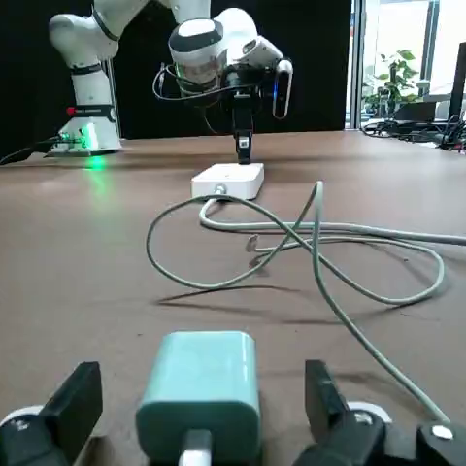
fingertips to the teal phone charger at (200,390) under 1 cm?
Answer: Nope
